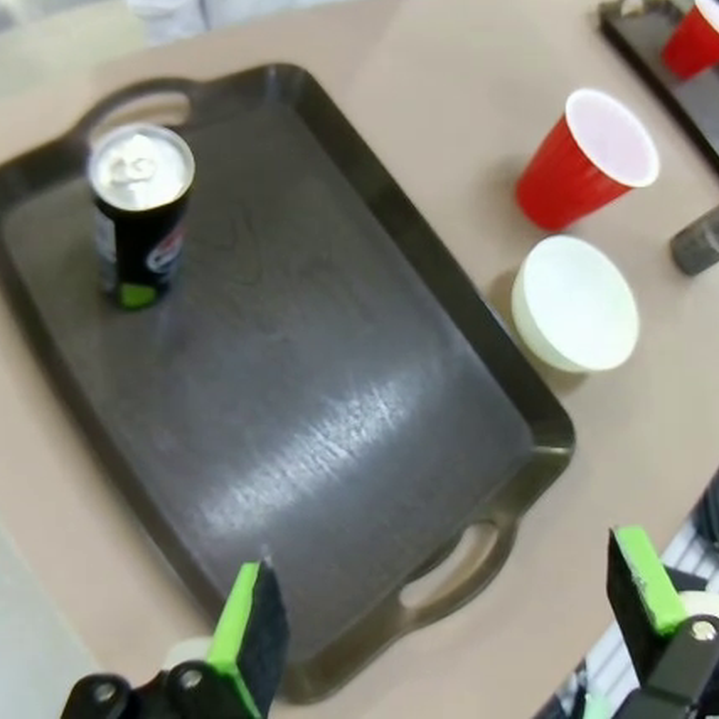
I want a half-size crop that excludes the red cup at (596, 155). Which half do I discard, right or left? Right
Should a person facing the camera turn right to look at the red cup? No
